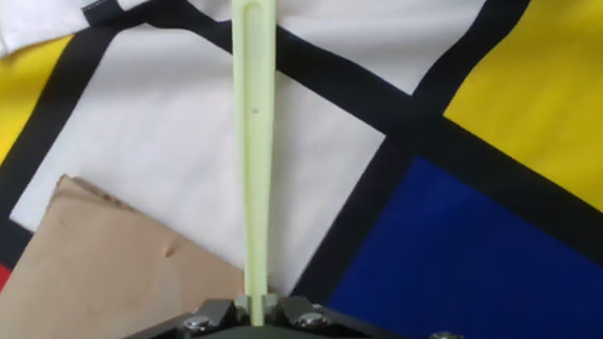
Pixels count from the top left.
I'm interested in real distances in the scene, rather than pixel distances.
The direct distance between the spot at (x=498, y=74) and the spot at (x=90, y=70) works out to 23.5 centimeters.
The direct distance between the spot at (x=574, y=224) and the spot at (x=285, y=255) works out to 16.7 centimeters.
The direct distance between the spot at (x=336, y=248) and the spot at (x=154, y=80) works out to 14.5 centimeters.
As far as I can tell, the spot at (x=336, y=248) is 35.3 centimeters from the camera.
